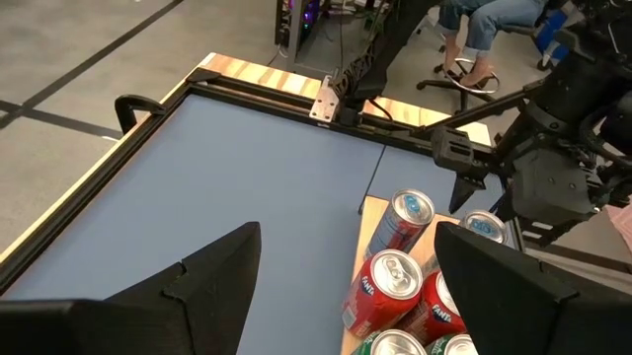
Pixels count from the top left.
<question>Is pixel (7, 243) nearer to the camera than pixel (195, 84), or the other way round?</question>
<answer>From the camera's viewpoint, the closer of pixel (195, 84) and pixel (7, 243) is pixel (195, 84).</answer>
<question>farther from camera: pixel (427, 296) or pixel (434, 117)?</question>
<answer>Seen from the camera, of pixel (427, 296) and pixel (434, 117) the further one is pixel (434, 117).</answer>
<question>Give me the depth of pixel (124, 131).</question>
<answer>Measured from the camera, pixel (124, 131) is 26.5 in away.</answer>
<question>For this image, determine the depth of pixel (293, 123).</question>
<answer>Along the camera's viewing axis, pixel (293, 123) is 29.1 in out.</answer>
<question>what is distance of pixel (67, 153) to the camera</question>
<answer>The distance from the camera to pixel (67, 153) is 59.8 in.</answer>
